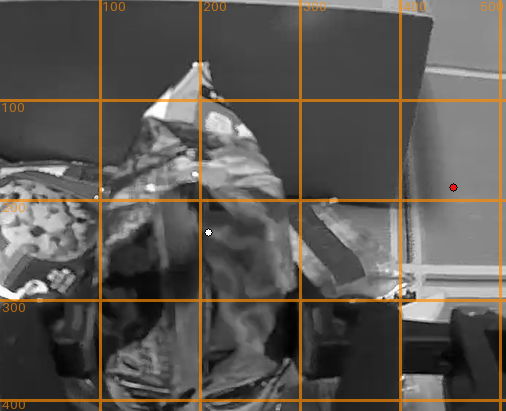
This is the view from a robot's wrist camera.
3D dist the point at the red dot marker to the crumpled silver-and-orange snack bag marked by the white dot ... 0.210 meters
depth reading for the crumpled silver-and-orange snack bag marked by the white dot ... 0.094 meters
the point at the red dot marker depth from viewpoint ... 0.271 meters
